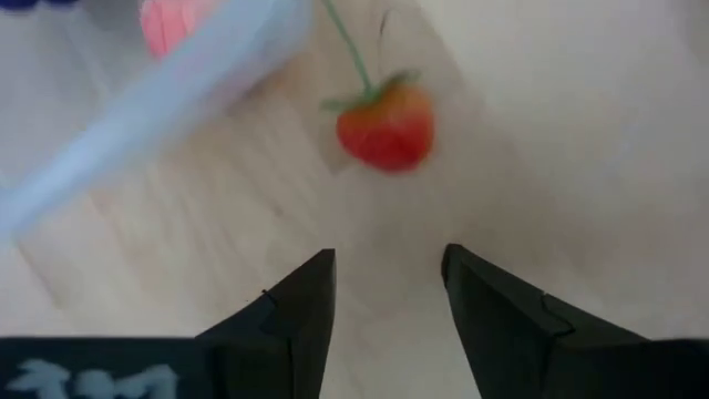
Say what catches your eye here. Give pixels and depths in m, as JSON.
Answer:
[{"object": "small red fruit", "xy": [386, 125], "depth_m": 0.083}]

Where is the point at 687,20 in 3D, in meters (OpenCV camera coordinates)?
(0.061, -0.033, 0.065)

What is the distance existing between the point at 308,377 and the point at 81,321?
10.0 centimetres

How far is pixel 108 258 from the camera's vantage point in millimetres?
114

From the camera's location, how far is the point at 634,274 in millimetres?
79

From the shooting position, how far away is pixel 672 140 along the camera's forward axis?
0.070 m

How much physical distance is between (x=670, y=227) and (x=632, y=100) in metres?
0.028

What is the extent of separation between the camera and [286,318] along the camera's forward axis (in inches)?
2.52

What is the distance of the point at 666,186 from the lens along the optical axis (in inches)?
2.86

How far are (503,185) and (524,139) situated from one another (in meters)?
0.011

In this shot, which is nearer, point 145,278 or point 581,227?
point 581,227

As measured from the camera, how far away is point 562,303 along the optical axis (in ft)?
0.227

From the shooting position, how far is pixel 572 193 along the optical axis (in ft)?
0.253

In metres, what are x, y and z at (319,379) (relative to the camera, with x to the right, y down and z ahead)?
(-0.008, 0.042, 0.083)

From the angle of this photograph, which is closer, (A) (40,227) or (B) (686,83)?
(B) (686,83)

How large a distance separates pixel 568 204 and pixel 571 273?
16 mm

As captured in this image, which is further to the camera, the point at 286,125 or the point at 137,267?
the point at 137,267

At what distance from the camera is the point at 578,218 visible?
78 millimetres
